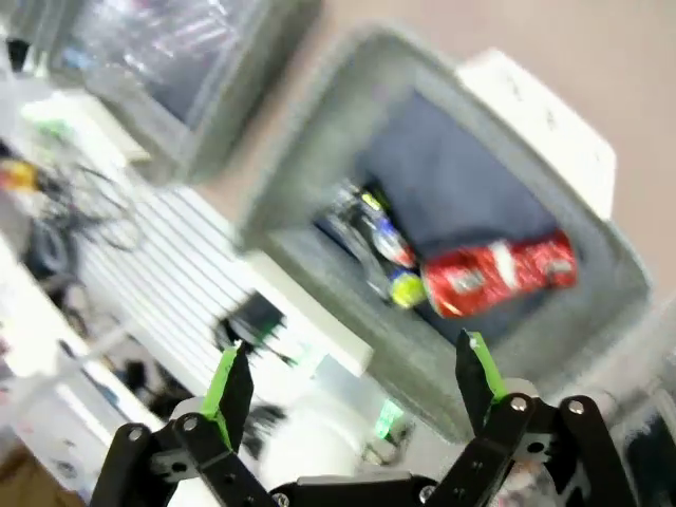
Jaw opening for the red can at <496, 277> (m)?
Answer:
approximately 0.049m
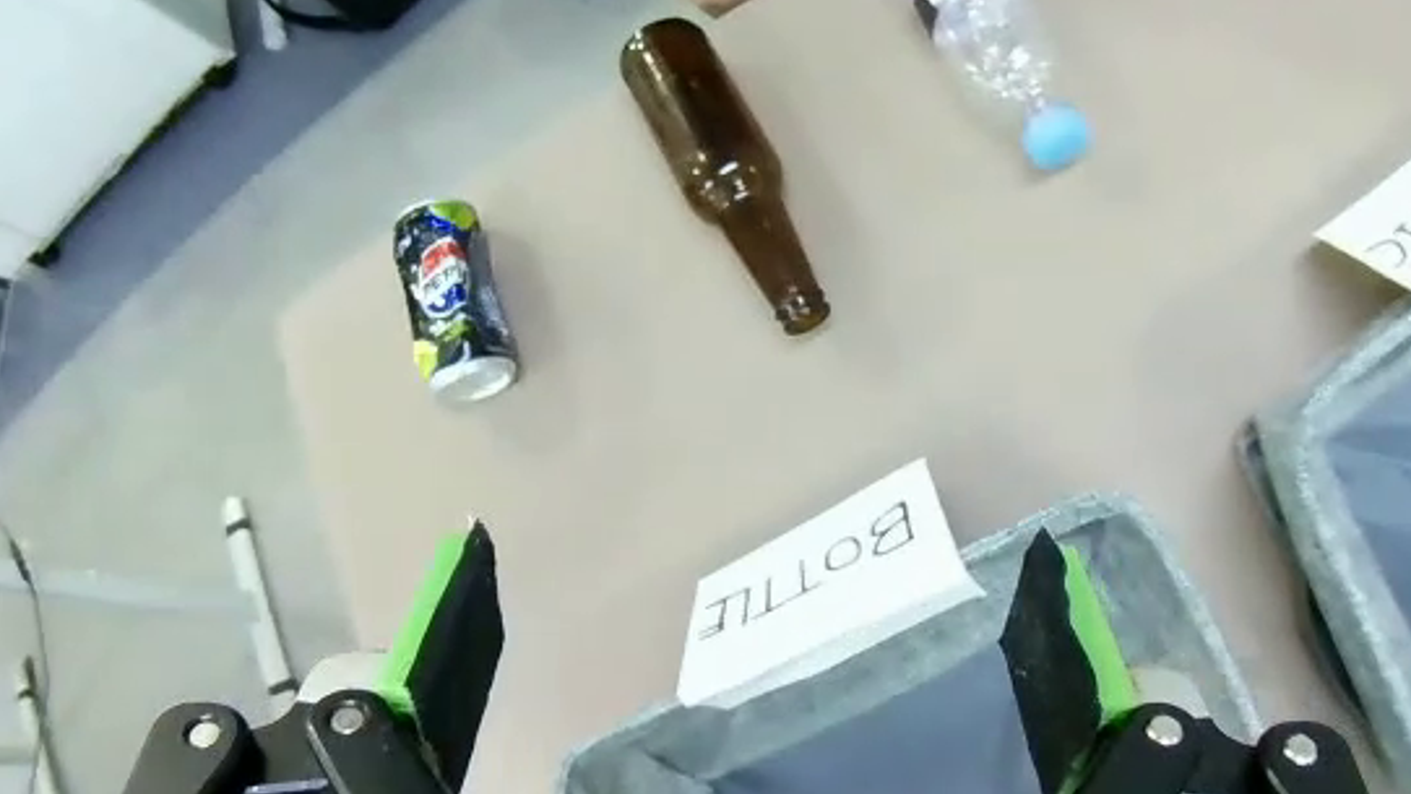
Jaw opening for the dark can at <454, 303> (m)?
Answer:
approximately 0.052m
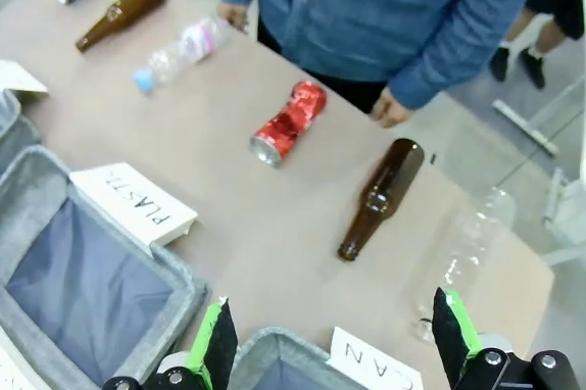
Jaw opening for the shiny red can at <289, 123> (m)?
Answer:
approximately 0.043m
